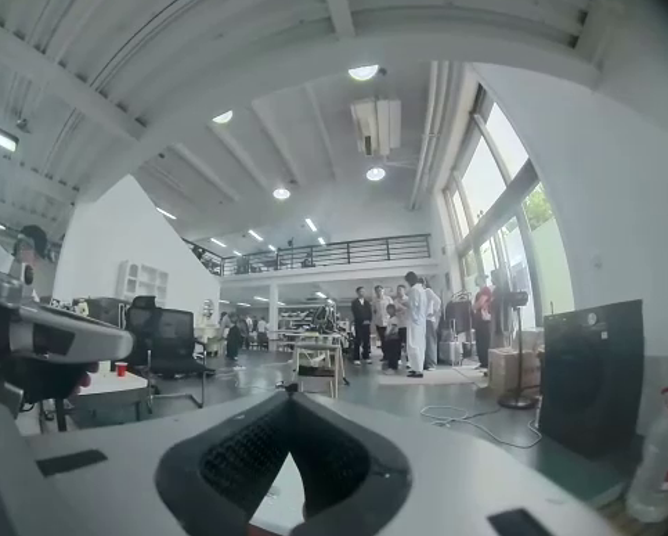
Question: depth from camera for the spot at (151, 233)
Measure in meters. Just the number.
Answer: 3.29

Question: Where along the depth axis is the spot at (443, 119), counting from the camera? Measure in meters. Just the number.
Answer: 3.67

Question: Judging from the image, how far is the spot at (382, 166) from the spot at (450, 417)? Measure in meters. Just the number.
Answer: 6.13

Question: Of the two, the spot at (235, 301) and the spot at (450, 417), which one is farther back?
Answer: spot at (235, 301)

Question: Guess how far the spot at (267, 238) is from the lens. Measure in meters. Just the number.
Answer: 7.47

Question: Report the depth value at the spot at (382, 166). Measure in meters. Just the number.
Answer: 5.96

